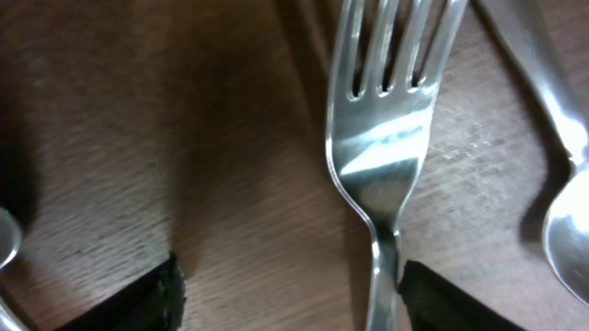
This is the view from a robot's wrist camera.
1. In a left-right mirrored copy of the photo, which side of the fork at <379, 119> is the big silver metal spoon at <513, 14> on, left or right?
Left
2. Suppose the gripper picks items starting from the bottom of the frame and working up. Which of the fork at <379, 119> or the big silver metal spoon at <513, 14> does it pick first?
The fork
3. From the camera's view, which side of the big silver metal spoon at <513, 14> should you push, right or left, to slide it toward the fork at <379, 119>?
Right
